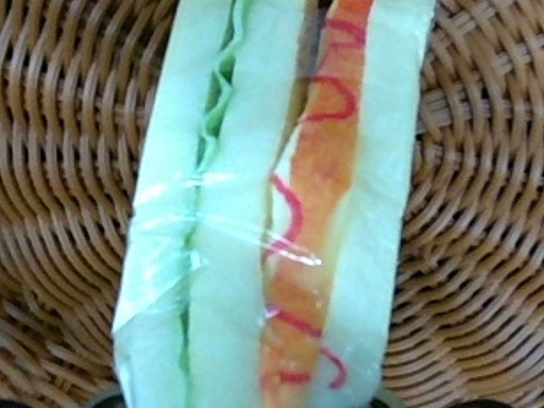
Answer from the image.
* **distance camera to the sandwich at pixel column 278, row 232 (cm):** 10.5
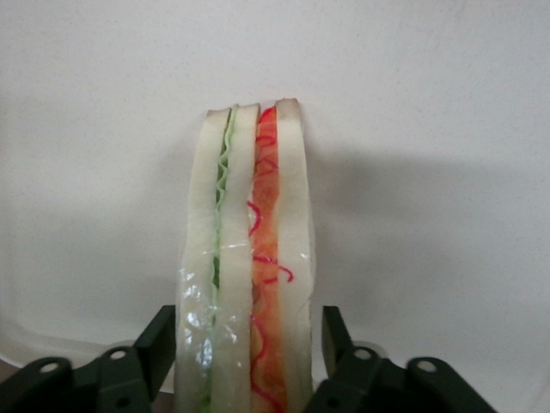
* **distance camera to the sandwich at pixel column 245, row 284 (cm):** 12.1
